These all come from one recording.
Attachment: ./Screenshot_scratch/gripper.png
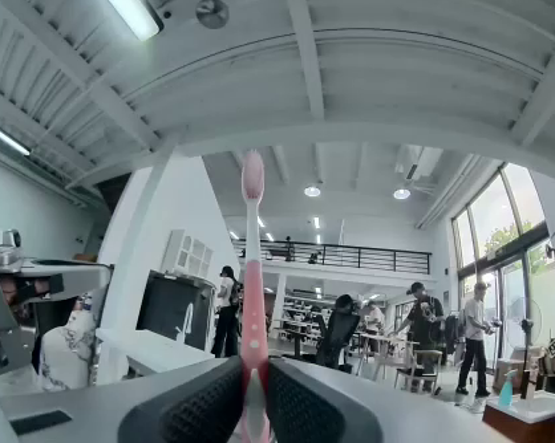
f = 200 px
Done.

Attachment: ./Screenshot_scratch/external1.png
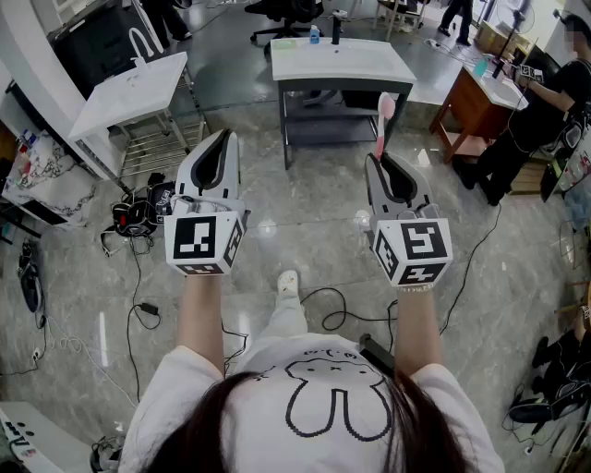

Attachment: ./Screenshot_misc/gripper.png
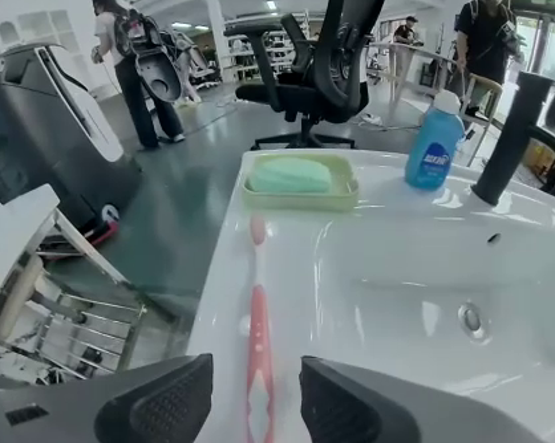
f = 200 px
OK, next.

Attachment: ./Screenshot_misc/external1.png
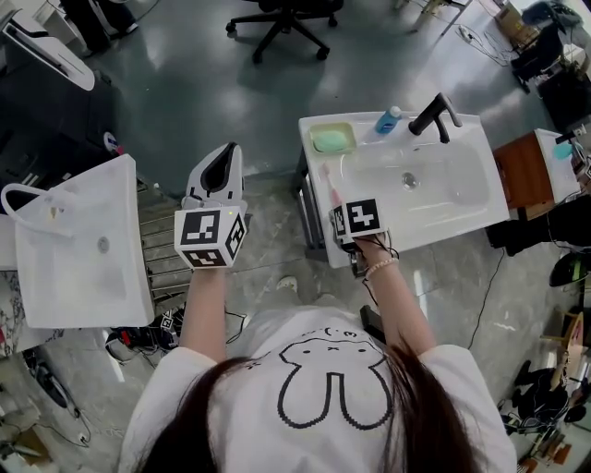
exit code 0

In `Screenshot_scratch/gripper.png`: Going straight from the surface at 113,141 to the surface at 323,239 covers 23.1 feet.
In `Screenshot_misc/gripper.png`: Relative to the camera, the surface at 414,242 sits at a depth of 0.6 feet.
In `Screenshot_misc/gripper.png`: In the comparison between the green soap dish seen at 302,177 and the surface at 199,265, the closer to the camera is the green soap dish seen at 302,177.
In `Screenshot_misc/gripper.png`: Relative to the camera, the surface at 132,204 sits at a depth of 3.4 feet.
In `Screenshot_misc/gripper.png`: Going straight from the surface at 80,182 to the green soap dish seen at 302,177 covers 3.6 feet.
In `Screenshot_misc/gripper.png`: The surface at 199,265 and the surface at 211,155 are 3.2 feet apart.
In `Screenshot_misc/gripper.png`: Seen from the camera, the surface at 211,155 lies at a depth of 4.7 feet.
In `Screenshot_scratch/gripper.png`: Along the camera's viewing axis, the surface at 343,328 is 5.5 feet out.
